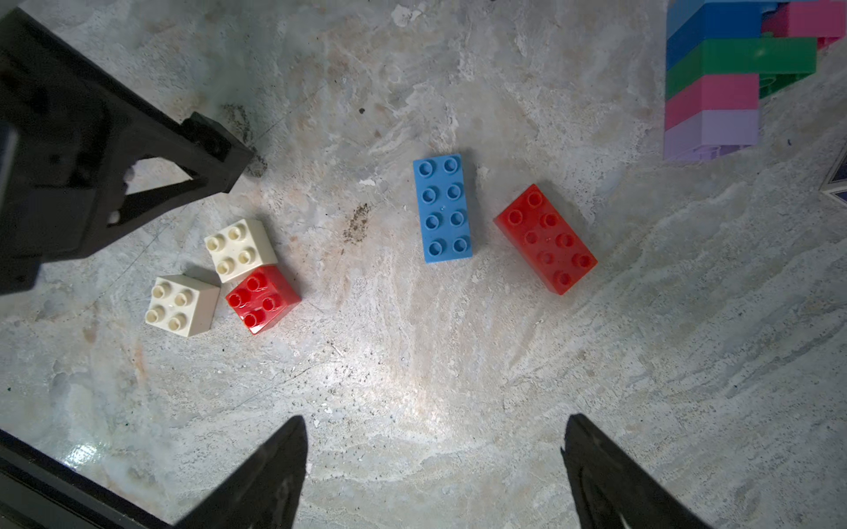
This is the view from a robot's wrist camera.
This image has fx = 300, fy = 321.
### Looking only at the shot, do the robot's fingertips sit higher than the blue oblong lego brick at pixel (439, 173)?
No.

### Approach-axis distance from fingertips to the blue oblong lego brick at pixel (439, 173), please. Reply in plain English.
I'd say 13.4 centimeters.

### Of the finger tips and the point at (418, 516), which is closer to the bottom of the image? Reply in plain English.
The point at (418, 516) is closer to the bottom edge than the finger tips.

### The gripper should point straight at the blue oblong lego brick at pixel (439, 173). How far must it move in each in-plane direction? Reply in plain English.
Just 0.4 centimeters to the right and 4.9 centimeters up.

